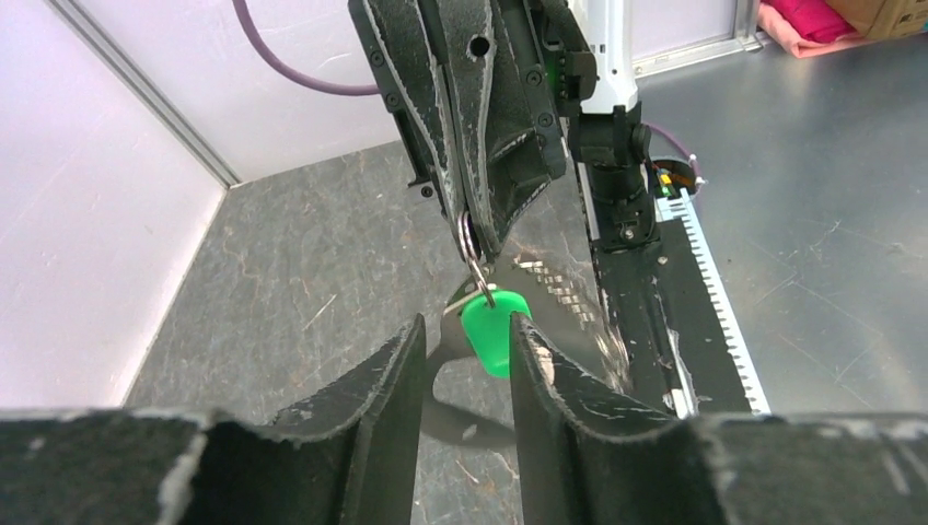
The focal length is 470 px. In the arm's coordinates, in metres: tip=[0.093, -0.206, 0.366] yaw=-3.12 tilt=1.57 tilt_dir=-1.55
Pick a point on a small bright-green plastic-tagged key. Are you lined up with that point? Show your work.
Small bright-green plastic-tagged key: pixel (485, 319)
Going straight down, the gripper lands at: (465, 323)
Error right in the picture ≈ 0.007 m
Error up in the picture ≈ -0.001 m
Picture right, in the arm's axes = (cos(yaw), sin(yaw)) = (cos(-3.12), sin(-3.12)) = (-1.000, -0.022)
Picture up, in the arm's axes = (-sin(yaw), cos(yaw)) = (0.022, -1.000)
Move = error right × picture right + error up × picture up = 0.007 × (-1.000, -0.022) + (-0.001) × (0.022, -1.000) = (-0.007, 0.001) m
Target = tip + move = (0.093, -0.206) + (-0.007, 0.001) = (0.086, -0.205) m
Length of the move = √((-0.007)² + 0.001²) = 0.007 m
Lined up (within 0.02 m)? 0.007 < 0.02, so yes
